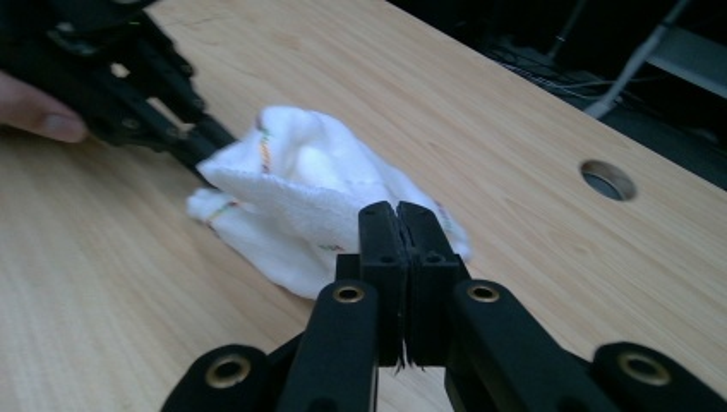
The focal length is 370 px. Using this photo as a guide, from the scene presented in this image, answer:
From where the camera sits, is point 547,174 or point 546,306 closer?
point 546,306

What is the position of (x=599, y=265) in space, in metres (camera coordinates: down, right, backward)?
(0.040, 0.164, -0.255)

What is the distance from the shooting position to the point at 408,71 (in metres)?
0.381

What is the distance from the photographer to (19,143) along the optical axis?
9.55 inches

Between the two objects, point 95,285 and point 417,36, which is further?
point 417,36

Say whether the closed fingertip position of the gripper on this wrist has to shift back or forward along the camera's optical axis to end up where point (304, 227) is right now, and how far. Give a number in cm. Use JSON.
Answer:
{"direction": "forward", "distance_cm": 4.7}

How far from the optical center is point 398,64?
388 millimetres

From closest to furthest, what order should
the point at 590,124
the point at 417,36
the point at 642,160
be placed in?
the point at 642,160
the point at 590,124
the point at 417,36

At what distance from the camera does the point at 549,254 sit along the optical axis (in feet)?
0.832

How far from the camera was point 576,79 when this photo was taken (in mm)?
1876

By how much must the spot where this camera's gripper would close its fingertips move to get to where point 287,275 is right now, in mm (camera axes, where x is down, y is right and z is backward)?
(28, -49, -85)

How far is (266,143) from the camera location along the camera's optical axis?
0.574ft

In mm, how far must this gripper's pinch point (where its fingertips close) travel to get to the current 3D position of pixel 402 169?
179

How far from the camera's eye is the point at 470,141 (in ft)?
1.057

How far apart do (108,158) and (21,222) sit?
6.1 centimetres

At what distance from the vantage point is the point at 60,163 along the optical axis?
0.778ft

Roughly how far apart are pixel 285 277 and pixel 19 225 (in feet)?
0.500

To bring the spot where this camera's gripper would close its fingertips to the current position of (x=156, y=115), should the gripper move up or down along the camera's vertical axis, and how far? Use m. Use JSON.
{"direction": "up", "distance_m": 0.058}

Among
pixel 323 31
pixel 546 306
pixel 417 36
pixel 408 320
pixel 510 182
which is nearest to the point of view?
pixel 408 320

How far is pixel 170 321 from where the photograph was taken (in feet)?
0.609

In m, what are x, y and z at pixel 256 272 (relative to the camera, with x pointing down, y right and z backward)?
(0.037, -0.060, -0.211)

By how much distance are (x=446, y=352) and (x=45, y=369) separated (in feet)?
0.605

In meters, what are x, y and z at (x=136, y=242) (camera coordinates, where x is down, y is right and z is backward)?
(0.020, -0.128, -0.210)

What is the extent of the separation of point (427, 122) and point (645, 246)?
0.192 m

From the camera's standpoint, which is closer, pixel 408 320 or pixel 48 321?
pixel 408 320

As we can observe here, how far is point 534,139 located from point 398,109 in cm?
12.7

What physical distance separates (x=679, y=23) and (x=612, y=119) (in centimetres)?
41.3
